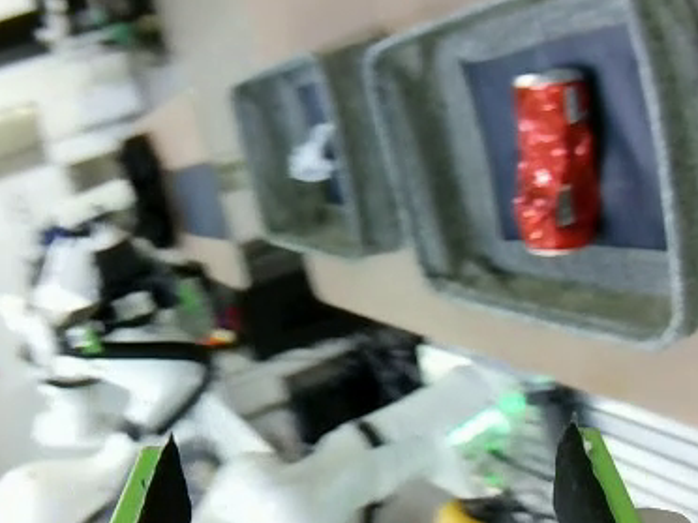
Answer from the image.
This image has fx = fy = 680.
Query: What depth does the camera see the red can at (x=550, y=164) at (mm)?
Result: 459 mm
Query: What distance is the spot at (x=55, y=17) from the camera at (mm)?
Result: 4414 mm
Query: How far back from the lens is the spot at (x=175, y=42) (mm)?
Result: 4482 mm
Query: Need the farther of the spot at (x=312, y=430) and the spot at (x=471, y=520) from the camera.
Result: the spot at (x=312, y=430)
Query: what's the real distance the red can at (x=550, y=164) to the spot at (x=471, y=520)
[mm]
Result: 794 mm
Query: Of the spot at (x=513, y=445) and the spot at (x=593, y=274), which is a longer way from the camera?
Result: the spot at (x=513, y=445)
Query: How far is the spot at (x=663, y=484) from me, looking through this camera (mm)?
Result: 696 mm
